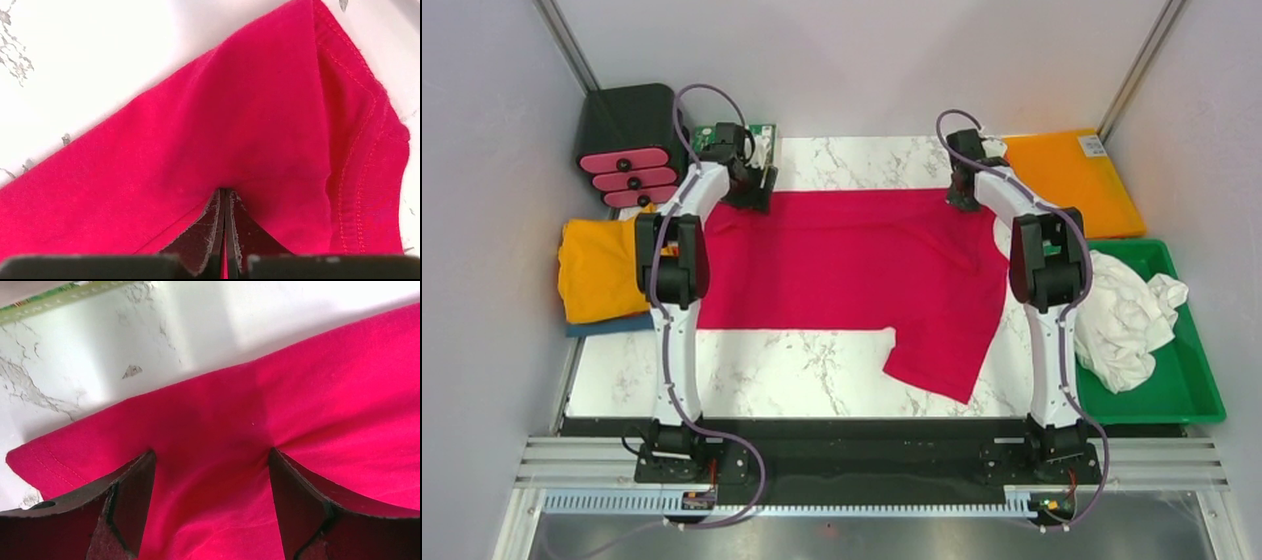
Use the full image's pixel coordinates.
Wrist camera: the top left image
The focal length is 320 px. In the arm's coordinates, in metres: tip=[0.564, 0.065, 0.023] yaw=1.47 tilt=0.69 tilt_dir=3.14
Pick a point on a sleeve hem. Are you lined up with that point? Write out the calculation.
Sleeve hem: pixel (360, 137)
Going straight down, the gripper lands at: (226, 194)
Gap right in the image ≈ 0.058 m
Gap up in the image ≈ 0.029 m
Image right, in the arm's axes = (cos(yaw), sin(yaw)) = (cos(1.47), sin(1.47)) = (0.101, 0.995)
Image up, in the arm's axes = (-sin(yaw), cos(yaw)) = (-0.995, 0.101)
Move = gap right · image right + gap up · image up = 0.058 · (0.101, 0.995) + 0.029 · (-0.995, 0.101) = (-0.023, 0.061) m
New position = tip + move = (0.564, 0.065) + (-0.023, 0.061) = (0.541, 0.126) m
Distance to move = √((-0.023)² + 0.061²) = 0.065 m
Lined up (within 0.02 m)? 0.065 ≥ 0.02, so no
